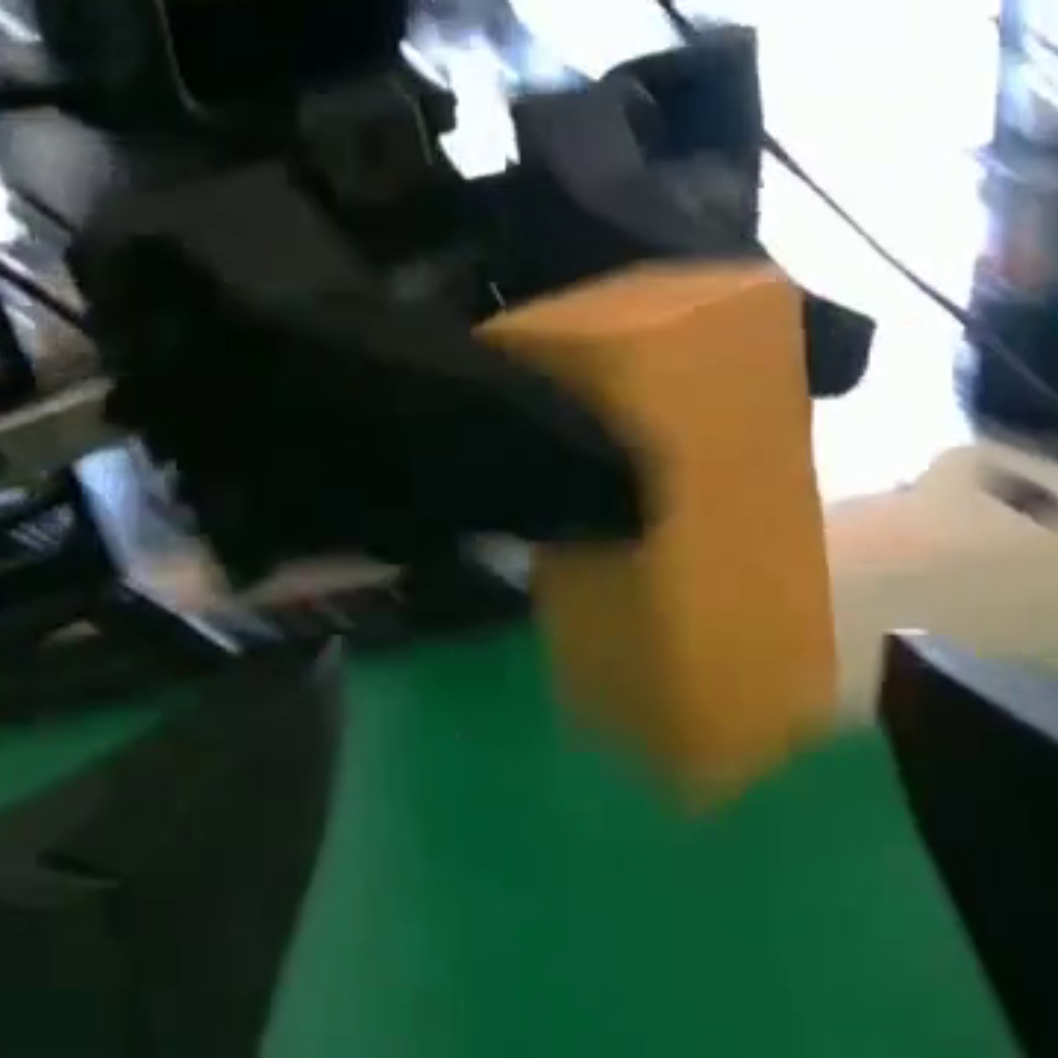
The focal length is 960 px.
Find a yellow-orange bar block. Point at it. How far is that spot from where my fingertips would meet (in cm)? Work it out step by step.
Where the fingertips would meet: pixel (640, 682), depth ≈ 10.9 cm
Yellow-orange bar block: pixel (686, 615), depth ≈ 10.8 cm
Ahead = object depth - fingertip depth = 10.8 - 10.9 = -0.1 cm
Right of the fingertips ≈ 0.5 cm
Down from the fingertips ≈ -0.8 cm
Straight-line distance = √(ahead² + right² + down²) = √((-0.1)² + 0.5² + (-0.8)²) = 0.9 cm
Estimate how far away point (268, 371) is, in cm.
12.3
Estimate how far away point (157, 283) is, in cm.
13.0
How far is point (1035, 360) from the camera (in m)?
3.21
